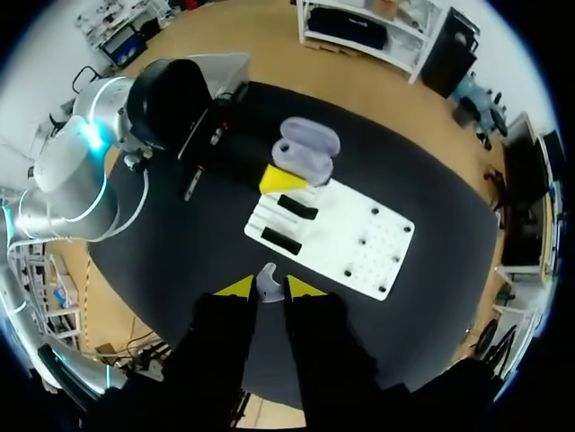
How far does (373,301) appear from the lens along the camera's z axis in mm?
298

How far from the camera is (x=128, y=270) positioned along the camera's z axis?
1.160ft

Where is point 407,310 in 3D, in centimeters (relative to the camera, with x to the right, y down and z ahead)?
(27.0, 20.7, 28.3)

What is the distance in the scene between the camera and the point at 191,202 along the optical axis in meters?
0.364

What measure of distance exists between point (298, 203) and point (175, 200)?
0.259 meters

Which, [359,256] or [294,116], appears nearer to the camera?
[359,256]

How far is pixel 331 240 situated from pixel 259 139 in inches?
9.68

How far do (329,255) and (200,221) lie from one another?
0.821 ft

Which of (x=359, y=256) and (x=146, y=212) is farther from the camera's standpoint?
(x=146, y=212)

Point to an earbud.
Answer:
(268,280)

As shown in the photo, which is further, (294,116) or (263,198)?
(294,116)

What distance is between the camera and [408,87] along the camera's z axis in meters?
1.167

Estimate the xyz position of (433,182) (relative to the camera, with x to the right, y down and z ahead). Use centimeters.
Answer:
(35.5, -6.2, 31.9)

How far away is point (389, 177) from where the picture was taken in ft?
1.094

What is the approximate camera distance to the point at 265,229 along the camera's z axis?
0.310m

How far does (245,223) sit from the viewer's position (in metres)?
0.346

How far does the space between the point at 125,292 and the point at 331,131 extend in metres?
0.562

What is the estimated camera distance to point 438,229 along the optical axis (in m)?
0.302
